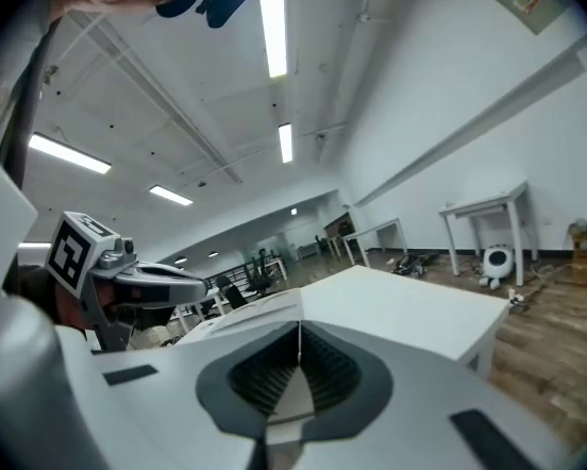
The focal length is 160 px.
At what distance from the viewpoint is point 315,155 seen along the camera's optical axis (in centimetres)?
437.2

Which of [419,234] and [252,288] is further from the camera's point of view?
[252,288]

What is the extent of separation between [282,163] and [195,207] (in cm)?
291.0

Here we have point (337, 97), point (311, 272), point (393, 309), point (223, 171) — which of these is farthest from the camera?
point (311, 272)

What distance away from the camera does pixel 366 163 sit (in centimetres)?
298.7

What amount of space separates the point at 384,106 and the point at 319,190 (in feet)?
9.308

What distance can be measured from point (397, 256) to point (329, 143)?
3123mm

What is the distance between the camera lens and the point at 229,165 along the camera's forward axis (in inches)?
118.06

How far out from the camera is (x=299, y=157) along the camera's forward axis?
4.273 metres

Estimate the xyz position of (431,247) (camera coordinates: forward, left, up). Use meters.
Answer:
(2.127, -2.258, -0.185)

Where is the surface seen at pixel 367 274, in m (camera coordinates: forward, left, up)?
(0.528, -0.262, -0.141)

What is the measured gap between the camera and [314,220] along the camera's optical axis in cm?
539.6

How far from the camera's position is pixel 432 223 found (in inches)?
77.87

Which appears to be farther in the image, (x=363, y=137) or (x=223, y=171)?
(x=223, y=171)

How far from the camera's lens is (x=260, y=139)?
3.209 m

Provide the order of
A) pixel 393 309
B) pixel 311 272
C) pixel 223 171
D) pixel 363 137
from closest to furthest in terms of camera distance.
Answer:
pixel 393 309
pixel 363 137
pixel 223 171
pixel 311 272

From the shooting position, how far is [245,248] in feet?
16.322

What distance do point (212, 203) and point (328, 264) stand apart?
155.53 inches

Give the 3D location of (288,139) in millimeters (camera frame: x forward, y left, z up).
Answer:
(2667, 97, 1715)

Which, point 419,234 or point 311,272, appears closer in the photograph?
point 419,234

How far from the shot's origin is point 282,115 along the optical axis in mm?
2689

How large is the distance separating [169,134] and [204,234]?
2864mm

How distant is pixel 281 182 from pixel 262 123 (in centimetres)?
191.3
